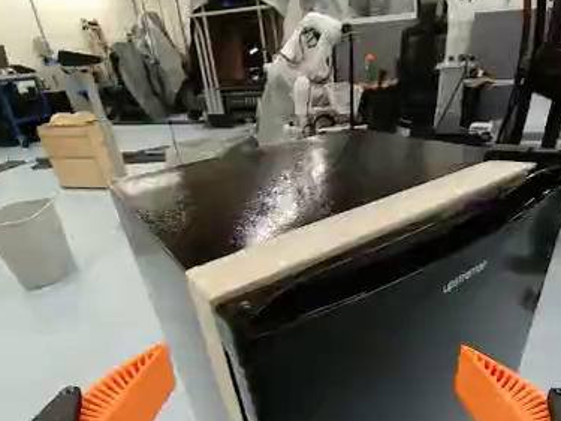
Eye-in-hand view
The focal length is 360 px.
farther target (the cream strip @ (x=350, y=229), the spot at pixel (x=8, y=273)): The spot at pixel (x=8, y=273)
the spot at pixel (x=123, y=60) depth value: 7.46 m
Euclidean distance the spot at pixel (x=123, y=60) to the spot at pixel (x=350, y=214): 8.15 m
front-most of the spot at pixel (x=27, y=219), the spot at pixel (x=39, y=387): The spot at pixel (x=39, y=387)
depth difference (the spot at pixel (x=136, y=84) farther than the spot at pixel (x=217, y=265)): 7.39 m
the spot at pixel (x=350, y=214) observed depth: 0.33 m
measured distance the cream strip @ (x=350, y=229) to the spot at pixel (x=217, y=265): 0.11 m
